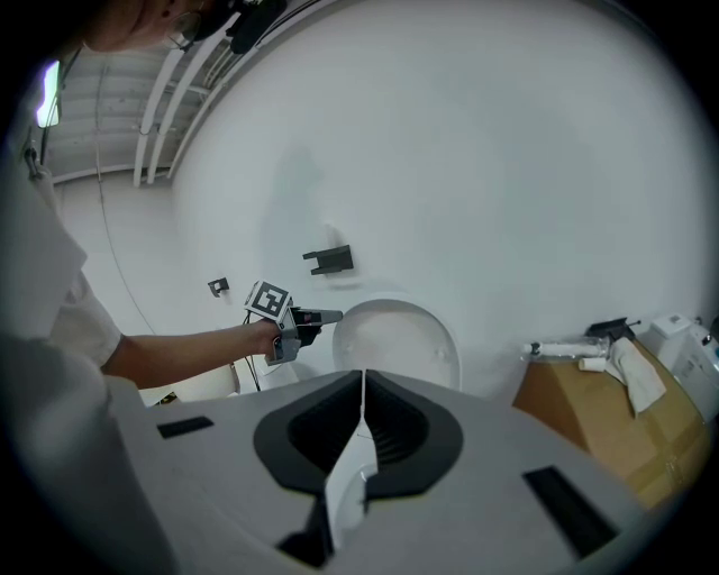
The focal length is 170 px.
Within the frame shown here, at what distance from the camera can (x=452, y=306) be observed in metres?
0.58

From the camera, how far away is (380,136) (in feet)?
1.50

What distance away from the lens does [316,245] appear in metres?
0.70

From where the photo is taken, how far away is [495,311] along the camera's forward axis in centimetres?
52.7

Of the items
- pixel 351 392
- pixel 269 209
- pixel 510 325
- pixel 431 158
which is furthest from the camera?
pixel 269 209

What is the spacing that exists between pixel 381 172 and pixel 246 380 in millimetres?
1236

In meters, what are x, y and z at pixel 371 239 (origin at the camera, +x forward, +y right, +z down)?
(0.609, 0.019, -0.193)

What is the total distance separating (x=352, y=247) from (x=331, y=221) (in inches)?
5.24

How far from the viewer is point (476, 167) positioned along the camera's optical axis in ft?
1.31

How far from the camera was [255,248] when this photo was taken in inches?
33.44

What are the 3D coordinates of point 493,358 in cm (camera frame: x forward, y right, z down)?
(58.4, 53.1, 27.8)

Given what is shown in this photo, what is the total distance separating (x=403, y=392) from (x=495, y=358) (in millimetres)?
757

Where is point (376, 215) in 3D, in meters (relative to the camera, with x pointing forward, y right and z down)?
(0.569, 0.038, -0.273)

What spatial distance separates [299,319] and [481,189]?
620 mm

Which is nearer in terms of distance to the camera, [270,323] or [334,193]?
[270,323]

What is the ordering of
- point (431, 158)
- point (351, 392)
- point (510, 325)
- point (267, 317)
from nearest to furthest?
point (351, 392), point (267, 317), point (431, 158), point (510, 325)

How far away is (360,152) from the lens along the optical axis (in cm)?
50.2

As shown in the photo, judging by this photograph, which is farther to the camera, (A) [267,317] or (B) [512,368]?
(B) [512,368]

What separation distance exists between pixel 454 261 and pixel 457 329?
26.7 centimetres

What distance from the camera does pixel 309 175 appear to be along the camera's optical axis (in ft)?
1.96

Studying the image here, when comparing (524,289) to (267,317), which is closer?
(267,317)

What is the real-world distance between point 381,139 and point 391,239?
0.36 metres

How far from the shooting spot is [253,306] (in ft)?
0.87
